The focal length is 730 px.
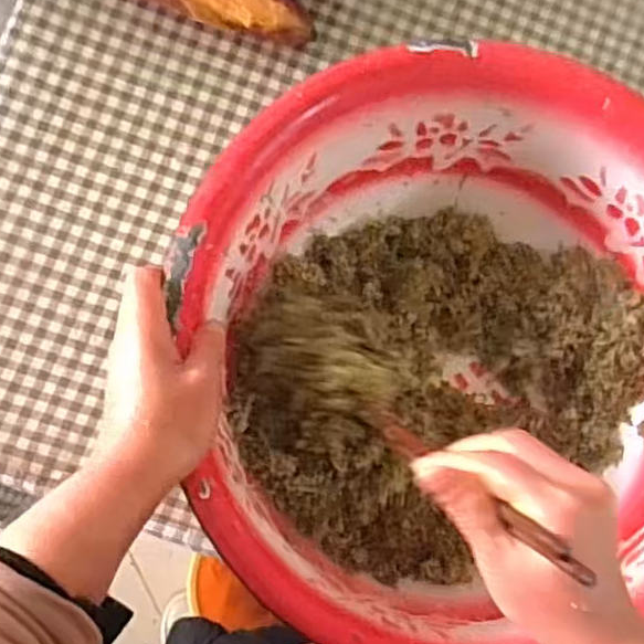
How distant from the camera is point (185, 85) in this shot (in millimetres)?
620

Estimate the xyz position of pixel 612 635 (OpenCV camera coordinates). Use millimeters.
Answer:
(132, 142, 303)

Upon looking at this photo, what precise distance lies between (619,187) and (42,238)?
415mm

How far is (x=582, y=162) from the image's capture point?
21.01 inches

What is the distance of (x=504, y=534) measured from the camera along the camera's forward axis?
32.0 centimetres

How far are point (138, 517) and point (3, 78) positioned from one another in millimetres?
383

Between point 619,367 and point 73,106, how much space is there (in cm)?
45.1

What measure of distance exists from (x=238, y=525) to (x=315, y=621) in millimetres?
73

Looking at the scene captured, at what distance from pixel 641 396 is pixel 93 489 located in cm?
40.4

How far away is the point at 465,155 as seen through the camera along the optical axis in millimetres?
559

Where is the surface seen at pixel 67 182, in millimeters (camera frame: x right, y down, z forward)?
(-185, -93, 592)

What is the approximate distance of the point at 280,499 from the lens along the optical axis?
0.498 metres

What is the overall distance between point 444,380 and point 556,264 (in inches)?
4.82

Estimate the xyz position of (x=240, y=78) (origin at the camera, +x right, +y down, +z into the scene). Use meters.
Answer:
(-0.060, -0.176, 0.626)

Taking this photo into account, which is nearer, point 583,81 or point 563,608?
point 563,608

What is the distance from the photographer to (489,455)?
338 millimetres

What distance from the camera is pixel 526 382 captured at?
548 millimetres

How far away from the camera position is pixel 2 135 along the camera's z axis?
598 millimetres

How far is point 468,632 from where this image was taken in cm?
43.7
